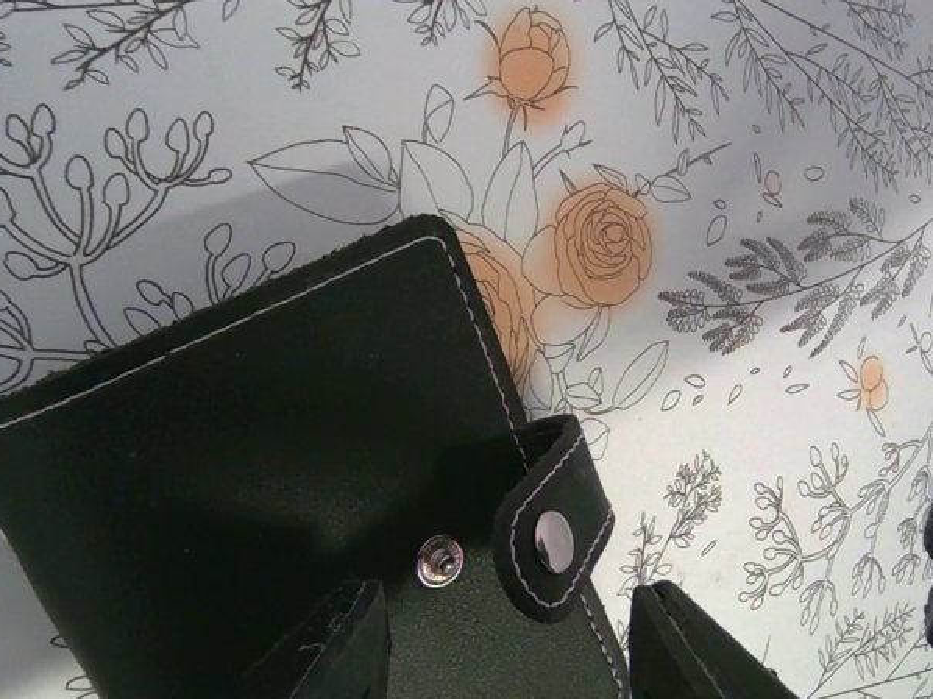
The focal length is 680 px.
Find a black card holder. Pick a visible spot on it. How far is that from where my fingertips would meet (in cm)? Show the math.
Where the fingertips would meet: pixel (512, 616), depth: about 9.5 cm
Black card holder: pixel (231, 468), depth: about 9.4 cm
Forward = object depth - fingertip depth = 9.4 - 9.5 = -0.1 cm
Right of the fingertips: about -3.9 cm
Down from the fingertips: about -2.1 cm
Straight-line distance = sqrt(forward^2 + right^2 + down^2) = sqrt((-0.1)^2 + (-3.9)^2 + (-2.1)^2) = 4.4 cm
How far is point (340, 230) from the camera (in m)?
0.118
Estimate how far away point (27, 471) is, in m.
0.083
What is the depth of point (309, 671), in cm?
6.5
